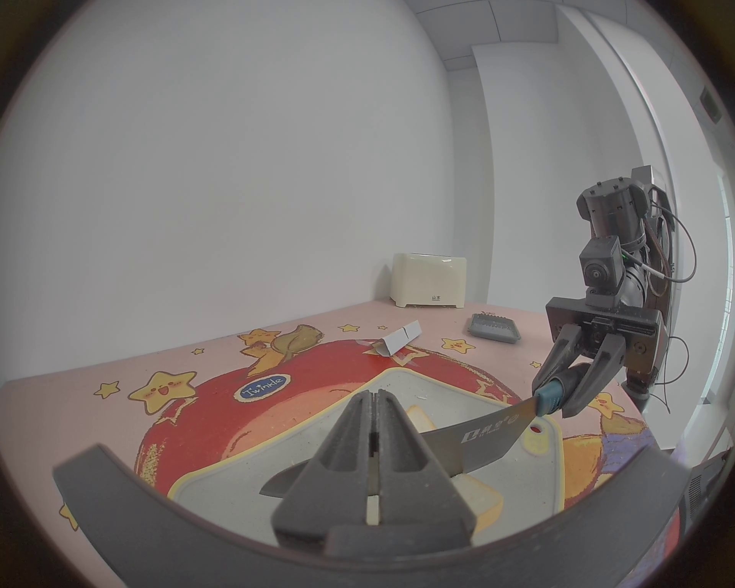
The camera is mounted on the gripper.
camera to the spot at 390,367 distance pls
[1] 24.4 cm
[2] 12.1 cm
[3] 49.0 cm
1
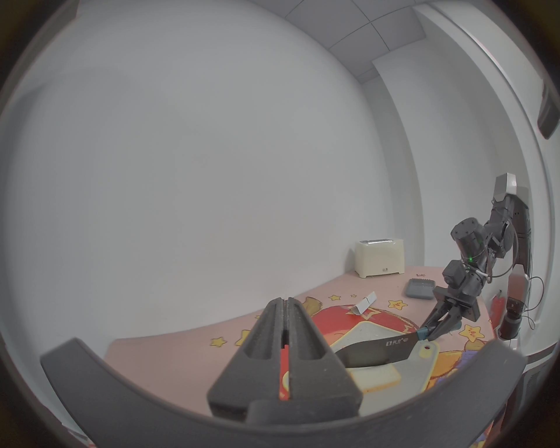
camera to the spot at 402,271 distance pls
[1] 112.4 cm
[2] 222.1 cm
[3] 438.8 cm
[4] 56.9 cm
4
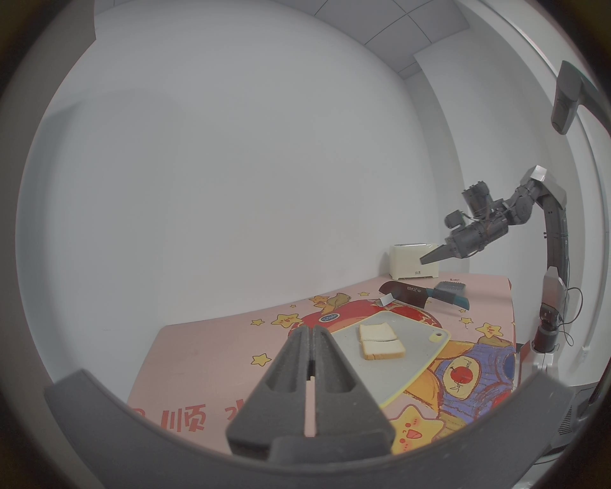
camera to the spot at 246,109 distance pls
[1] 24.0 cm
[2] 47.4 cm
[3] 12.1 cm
2
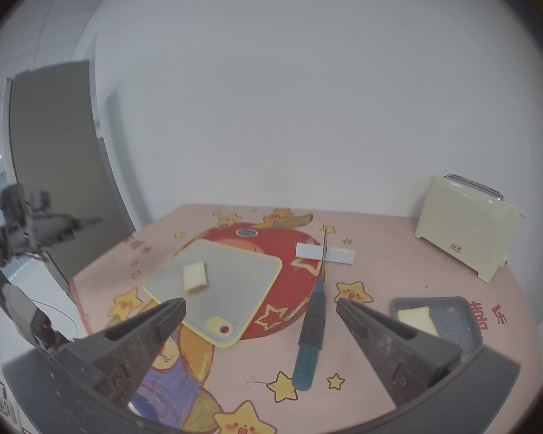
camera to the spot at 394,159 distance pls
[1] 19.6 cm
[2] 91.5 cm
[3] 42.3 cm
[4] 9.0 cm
3
